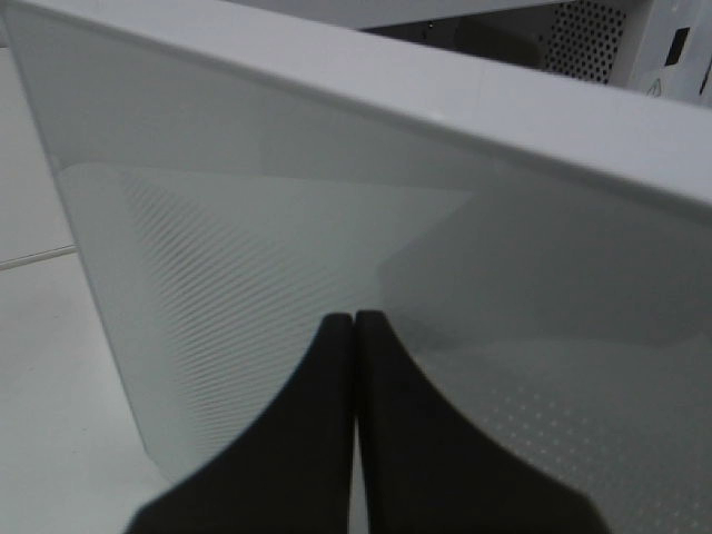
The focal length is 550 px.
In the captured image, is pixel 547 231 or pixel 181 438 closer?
pixel 547 231

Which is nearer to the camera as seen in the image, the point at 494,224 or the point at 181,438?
the point at 494,224

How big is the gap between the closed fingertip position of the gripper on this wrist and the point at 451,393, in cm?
2.4

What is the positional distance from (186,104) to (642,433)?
0.121 meters

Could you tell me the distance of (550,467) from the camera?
0.121 metres

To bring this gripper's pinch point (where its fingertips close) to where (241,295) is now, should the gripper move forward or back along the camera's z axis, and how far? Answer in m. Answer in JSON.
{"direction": "forward", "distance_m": 0.042}

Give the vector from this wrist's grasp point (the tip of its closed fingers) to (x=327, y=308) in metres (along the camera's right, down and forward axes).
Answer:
(-0.007, -0.015, 0.020)

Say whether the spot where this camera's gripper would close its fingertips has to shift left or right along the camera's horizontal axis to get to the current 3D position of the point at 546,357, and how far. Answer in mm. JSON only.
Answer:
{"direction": "right", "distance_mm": 37}

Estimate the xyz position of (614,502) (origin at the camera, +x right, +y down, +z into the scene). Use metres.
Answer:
(0.054, 0.054, 0.115)

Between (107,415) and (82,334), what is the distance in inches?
3.27

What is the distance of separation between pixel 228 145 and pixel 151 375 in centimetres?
14.3

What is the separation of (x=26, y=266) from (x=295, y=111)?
1.452 ft

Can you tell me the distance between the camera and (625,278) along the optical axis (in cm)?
9.0

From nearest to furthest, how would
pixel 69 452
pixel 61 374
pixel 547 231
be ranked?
pixel 547 231, pixel 69 452, pixel 61 374

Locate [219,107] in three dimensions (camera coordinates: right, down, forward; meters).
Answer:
(-0.031, -0.031, 0.128)

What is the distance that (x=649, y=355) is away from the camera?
94mm

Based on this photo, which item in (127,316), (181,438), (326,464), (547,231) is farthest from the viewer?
(181,438)

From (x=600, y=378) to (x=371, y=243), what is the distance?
2.04 inches

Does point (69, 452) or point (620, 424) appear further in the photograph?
point (69, 452)

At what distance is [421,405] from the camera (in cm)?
8.1

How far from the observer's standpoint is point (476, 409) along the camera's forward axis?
0.126 metres

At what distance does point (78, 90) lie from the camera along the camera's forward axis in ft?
0.524

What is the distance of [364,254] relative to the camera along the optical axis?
4.83 inches

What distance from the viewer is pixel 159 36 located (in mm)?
129

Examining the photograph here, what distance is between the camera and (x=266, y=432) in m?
0.074

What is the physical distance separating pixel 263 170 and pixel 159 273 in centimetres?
7.8

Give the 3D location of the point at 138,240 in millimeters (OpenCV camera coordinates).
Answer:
(-72, -1, 184)
